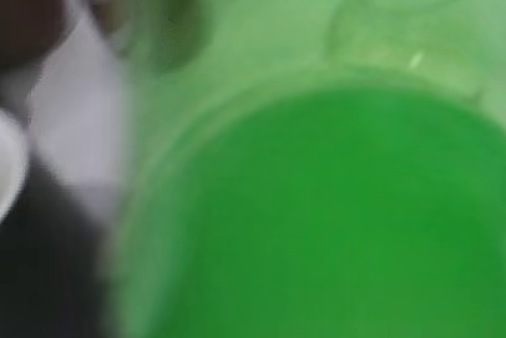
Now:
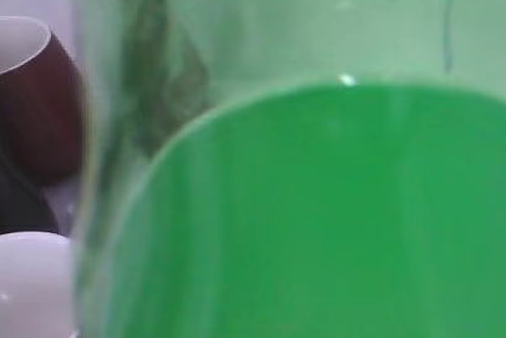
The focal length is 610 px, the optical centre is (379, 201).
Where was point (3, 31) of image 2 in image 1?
out of view
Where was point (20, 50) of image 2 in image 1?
out of view
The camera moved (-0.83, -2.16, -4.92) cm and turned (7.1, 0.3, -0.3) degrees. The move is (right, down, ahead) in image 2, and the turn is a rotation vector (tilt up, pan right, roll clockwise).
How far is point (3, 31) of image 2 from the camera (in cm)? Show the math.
Match in image 1: out of view, so can't triangulate
Depth by eye ≈ 39.3 cm
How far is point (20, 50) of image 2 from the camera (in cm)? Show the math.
Match in image 1: out of view, so can't triangulate
Depth by eye ≈ 39.7 cm
